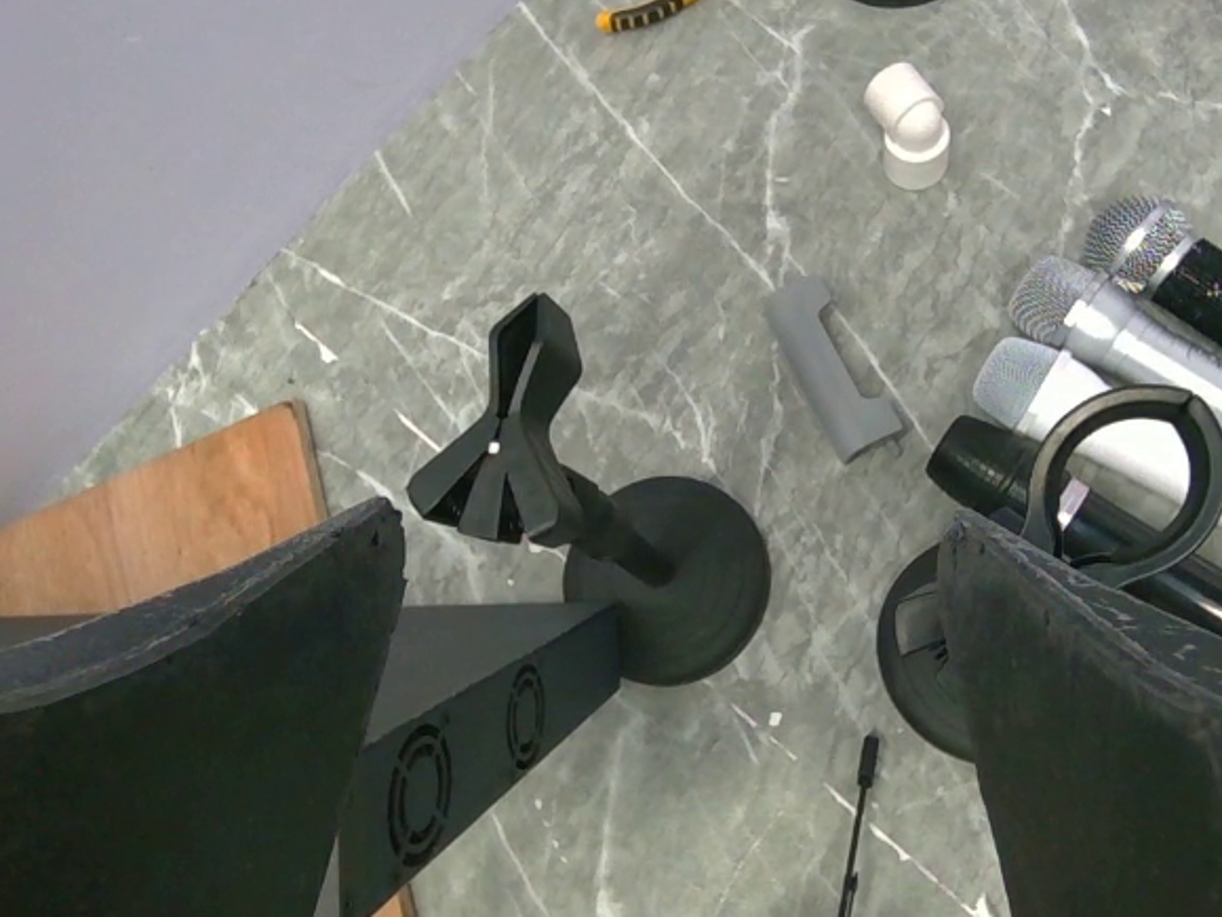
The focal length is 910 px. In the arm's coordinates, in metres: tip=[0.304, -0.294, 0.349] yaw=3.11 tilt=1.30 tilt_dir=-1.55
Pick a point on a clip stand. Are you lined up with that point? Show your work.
Clip stand: at (668, 559)
Where the gripper would land if it went straight down: (816, 717)
Offset right in the picture ~ -0.070 m
Offset up in the picture ~ 0.074 m
Picture right, in the arm's axes = (cos(yaw), sin(yaw)) = (cos(3.11), sin(3.11)) = (-1.000, 0.032)
Picture up, in the arm's axes = (-sin(yaw), cos(yaw)) = (-0.032, -1.000)
Move = offset right * picture right + offset up * picture up = -0.070 * (-1.000, 0.032) + 0.074 * (-0.032, -1.000) = (0.068, -0.076) m
Goal = tip + move = (0.304, -0.294) + (0.068, -0.076) = (0.372, -0.370) m
Length of the move = sqrt(0.068**2 + (-0.076)**2) = 0.102 m
Lined up (within 0.02 m)? 0.102 >= 0.02, so no
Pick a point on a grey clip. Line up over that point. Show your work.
Grey clip: at (856, 416)
Where the gripper would land if it went straight down: (816, 717)
Offset right in the picture ~ 0.027 m
Offset up in the picture ~ 0.148 m
Picture right, in the arm's axes = (cos(yaw), sin(yaw)) = (cos(3.11), sin(3.11)) = (-1.000, 0.032)
Picture up, in the arm's axes = (-sin(yaw), cos(yaw)) = (-0.032, -1.000)
Move = offset right * picture right + offset up * picture up = 0.027 * (-1.000, 0.032) + 0.148 * (-0.032, -1.000) = (-0.032, -0.147) m
Goal = tip + move = (0.304, -0.294) + (-0.032, -0.147) = (0.272, -0.441) m
Length of the move = sqrt((-0.032)**2 + (-0.147)**2) = 0.150 m
Lined up to begin with (within 0.02 m)? 0.150 >= 0.02, so no
